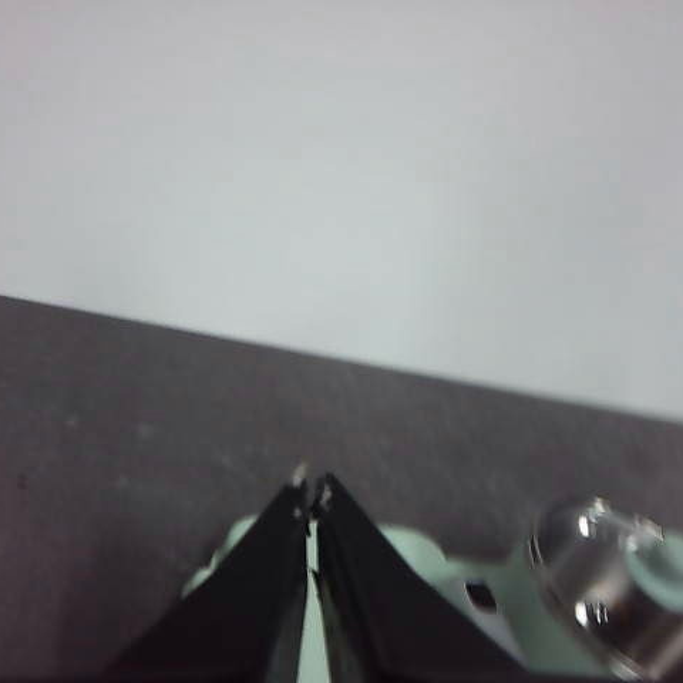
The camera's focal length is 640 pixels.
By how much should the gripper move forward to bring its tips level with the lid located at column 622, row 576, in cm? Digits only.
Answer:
25.6
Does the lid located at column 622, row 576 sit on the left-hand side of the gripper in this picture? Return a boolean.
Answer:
false
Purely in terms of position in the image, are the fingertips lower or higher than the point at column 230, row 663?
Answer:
higher
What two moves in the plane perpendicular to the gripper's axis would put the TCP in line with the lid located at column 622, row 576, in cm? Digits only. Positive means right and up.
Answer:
(21.2, -23.6)
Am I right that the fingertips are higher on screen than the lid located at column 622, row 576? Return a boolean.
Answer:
true
